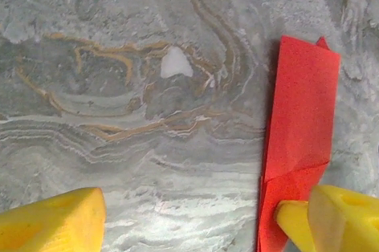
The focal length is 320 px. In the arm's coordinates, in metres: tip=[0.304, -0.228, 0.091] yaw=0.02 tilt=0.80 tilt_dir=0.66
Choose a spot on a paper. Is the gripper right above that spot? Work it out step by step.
Paper: pixel (301, 102)
Going straight down, the gripper lands at: (103, 157)
Offset right in the image ≈ 0.158 m
Offset up in the image ≈ 0.021 m
Image right, in the arm's axes = (cos(yaw), sin(yaw)) = (cos(0.02), sin(0.02)) = (1.000, 0.020)
Image up, in the arm's axes = (-sin(yaw), cos(yaw)) = (-0.020, 1.000)
Move = offset right × image right + offset up × image up = 0.158 × (1.000, 0.020) + 0.021 × (-0.020, 1.000) = (0.158, 0.024) m
New position = tip + move = (0.304, -0.228) + (0.158, 0.024) = (0.462, -0.204) m
Length of the move = √(0.158² + 0.024²) = 0.160 m
Lined up (within 0.02 m)? 0.160 ≥ 0.02, so no
